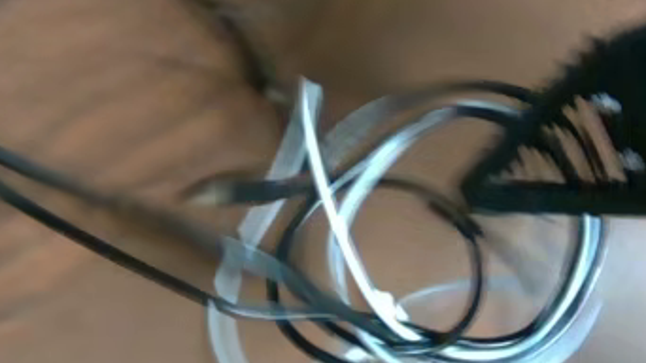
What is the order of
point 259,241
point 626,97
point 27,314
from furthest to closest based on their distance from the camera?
point 259,241 → point 27,314 → point 626,97

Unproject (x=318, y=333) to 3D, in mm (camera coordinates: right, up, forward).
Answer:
(-3, -76, 303)

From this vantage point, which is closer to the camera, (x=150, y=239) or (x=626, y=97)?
(x=626, y=97)

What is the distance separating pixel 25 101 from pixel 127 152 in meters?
0.049

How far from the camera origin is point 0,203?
9.48 inches

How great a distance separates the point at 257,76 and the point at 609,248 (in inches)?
11.99

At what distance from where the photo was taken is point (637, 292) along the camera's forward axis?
1.567 feet

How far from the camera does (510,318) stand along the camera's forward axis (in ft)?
1.274

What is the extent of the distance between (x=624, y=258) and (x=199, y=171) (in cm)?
34.9

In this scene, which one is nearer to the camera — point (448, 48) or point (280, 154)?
point (280, 154)

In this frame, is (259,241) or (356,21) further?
(356,21)

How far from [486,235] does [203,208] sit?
197 mm

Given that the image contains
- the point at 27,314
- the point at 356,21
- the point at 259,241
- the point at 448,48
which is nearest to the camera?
the point at 27,314

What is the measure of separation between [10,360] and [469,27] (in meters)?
0.386

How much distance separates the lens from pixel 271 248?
303 mm

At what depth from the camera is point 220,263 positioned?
0.287 m

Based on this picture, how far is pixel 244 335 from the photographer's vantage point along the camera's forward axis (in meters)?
0.281

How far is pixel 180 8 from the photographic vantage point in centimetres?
32.9

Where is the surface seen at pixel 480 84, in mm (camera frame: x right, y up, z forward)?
(113, 70, 457)

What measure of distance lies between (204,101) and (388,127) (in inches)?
4.85

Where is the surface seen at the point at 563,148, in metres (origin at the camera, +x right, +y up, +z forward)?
(0.088, 0.012, 0.232)

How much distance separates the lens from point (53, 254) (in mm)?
246

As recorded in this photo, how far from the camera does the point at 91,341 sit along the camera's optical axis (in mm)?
242
